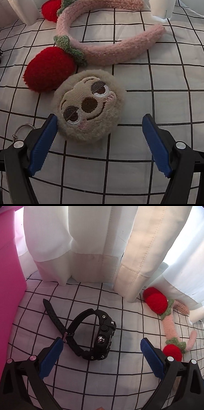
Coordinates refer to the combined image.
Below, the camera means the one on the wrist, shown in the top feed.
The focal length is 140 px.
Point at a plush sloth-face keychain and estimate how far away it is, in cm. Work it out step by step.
Location: (88, 106)
Edges: (52, 102), (121, 109)
Size in pixels = √((121 - 52)² + (109 - 102)²) = 69 px
True size ≈ 6.3 cm
Depth = focal length × true size / size in pixels = 140 × 6.3 / 69 = 12.8 cm
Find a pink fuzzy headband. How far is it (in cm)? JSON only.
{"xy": [104, 47], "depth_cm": 15.9}
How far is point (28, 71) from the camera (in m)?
0.154
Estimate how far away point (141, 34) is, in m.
0.164
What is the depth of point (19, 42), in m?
0.229
